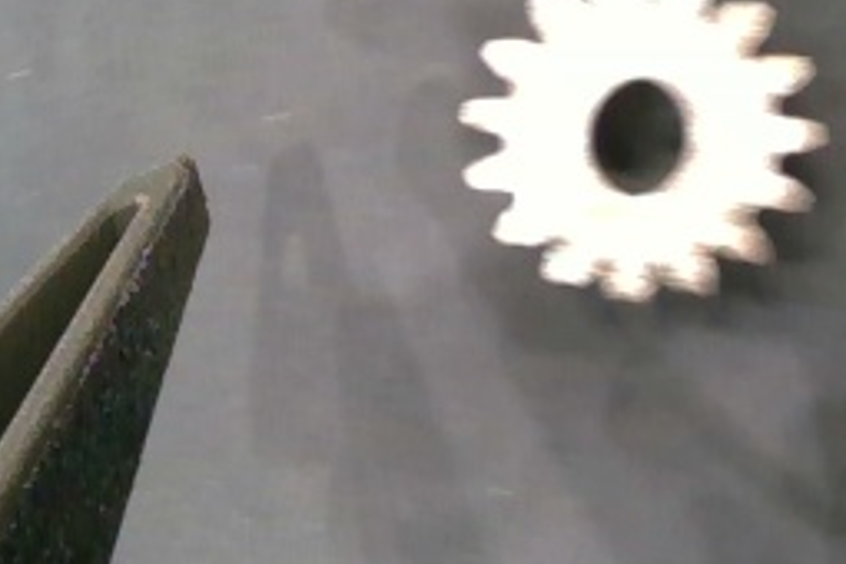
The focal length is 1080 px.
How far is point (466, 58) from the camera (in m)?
0.161
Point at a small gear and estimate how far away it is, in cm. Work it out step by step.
Location: (638, 197)
Edge pixels: (502, 146), (796, 117)
Span in pixels = sqrt((796 - 502)^2 + (146 - 117)^2) = 295 px
Actual span ≈ 3.9 cm
Distance = focal length * actual span / span in pixels = 1080 * 3.9 / 295 = 14.3 cm
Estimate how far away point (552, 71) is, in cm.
14.5
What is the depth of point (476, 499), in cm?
17.5
